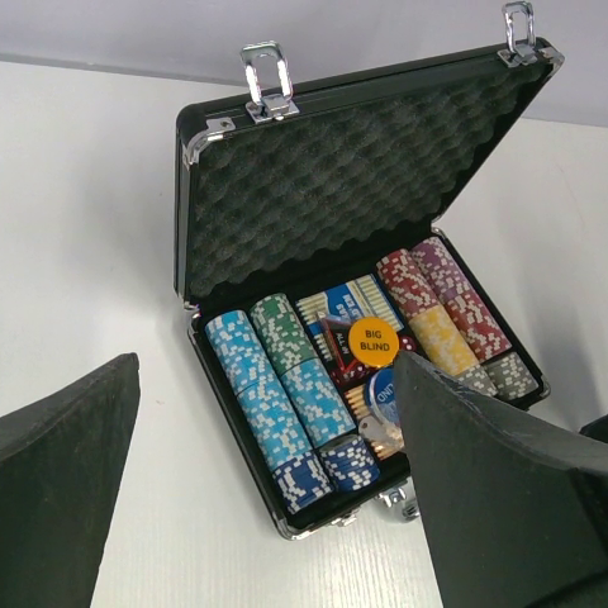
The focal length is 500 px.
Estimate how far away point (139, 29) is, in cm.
58.0
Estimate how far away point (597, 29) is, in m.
0.607
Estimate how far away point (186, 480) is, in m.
0.410
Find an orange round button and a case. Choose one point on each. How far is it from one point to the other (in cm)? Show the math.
Orange round button: at (373, 338), depth ≈ 45.5 cm
Case: at (308, 180), depth ≈ 36.8 cm
Gap in the image plane ≈ 14.0 cm
Depth gap = 45.5 − 36.8 = 8.7 cm
Distance = √(gap in the image plane² + depth gap²) = √(14.0² + 8.7²) = 16.5 cm
